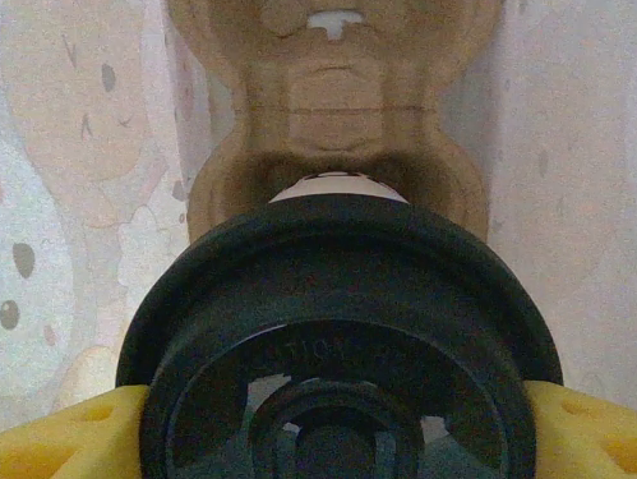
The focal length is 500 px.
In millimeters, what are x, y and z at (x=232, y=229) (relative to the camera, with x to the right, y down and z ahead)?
(-15, -2, 90)

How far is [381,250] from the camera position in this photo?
87 millimetres

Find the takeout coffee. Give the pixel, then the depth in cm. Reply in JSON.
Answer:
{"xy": [333, 340], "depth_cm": 7.9}

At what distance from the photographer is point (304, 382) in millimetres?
80

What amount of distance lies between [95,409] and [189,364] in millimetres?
19

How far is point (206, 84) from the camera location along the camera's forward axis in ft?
0.64

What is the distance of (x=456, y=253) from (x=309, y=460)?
0.04 meters

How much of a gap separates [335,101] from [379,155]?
0.03m

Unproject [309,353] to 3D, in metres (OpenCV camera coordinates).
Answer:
(-0.001, 0.018, 0.080)

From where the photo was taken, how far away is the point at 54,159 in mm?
109

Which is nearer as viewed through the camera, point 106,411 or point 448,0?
point 106,411

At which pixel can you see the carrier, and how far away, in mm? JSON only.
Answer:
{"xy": [333, 83], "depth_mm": 169}

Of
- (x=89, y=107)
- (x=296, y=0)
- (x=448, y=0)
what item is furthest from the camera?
(x=296, y=0)

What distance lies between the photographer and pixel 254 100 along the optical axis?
0.570ft

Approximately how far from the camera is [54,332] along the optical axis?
0.11 m

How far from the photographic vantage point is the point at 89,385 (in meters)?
0.13

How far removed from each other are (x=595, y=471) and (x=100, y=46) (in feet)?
0.44

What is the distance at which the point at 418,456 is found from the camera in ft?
0.27

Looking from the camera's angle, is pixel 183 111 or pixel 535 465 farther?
pixel 183 111
